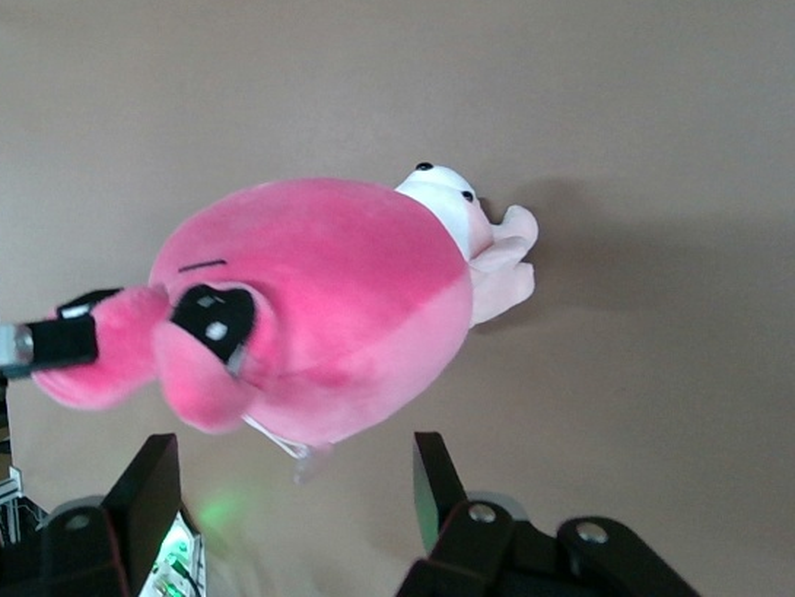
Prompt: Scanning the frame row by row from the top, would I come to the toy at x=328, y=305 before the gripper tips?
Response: Yes.

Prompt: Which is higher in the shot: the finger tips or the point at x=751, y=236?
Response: The point at x=751, y=236 is higher in the shot.

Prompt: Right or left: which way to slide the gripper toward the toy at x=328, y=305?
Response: Right, judging by the image.

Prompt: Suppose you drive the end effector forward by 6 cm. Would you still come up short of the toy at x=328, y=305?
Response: yes

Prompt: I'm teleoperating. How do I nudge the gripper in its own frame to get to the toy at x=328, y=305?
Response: Move the gripper 1.0 cm right, 2.6 cm up and 8.3 cm forward.

